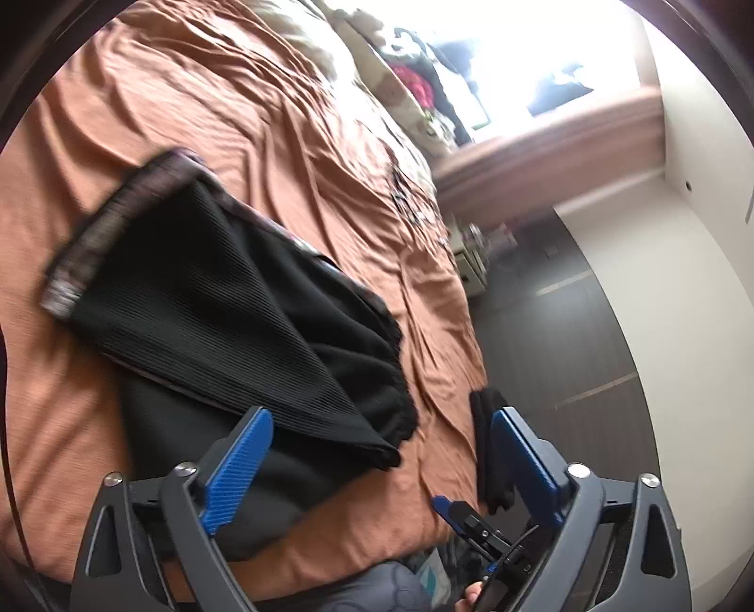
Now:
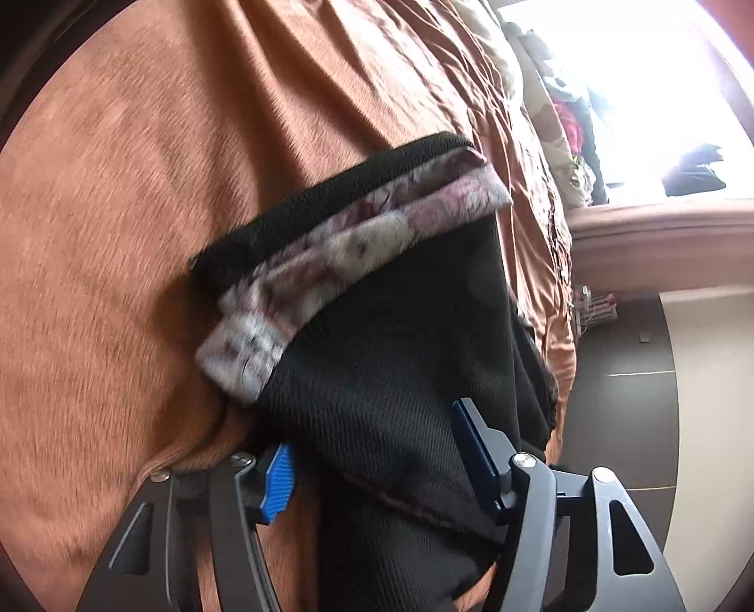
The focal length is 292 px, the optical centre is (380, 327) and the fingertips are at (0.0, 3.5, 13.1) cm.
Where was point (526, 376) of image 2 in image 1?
[319, 293]
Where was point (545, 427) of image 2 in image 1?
[369, 335]
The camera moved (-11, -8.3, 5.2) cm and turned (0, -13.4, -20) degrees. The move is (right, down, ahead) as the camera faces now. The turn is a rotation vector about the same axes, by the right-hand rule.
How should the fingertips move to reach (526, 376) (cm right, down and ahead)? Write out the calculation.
Match in image 1: (319, 293)
Lens distortion: too large to triangulate
Depth ≈ 21.9 cm
Right of the camera ≈ 12.2 cm
Down from the camera ≈ 4.1 cm
From the fingertips = (right, down, depth) - fingertips = (12.2, 4.1, 21.9) - (0.0, 3.5, 13.1) = (12.2, 0.6, 8.8) cm
Would the fingertips close on that exact spot? no
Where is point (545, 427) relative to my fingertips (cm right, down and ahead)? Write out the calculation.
Match in image 1: (369, 335)
Lens distortion: too large to triangulate
Depth ≈ 23.4 cm
Right of the camera ≈ 15.7 cm
Down from the camera ≈ 9.6 cm
From the fingertips = (right, down, depth) - fingertips = (15.7, 9.6, 23.4) - (0.0, 3.5, 13.1) = (15.7, 6.1, 10.3) cm
Would the fingertips close on that exact spot? no
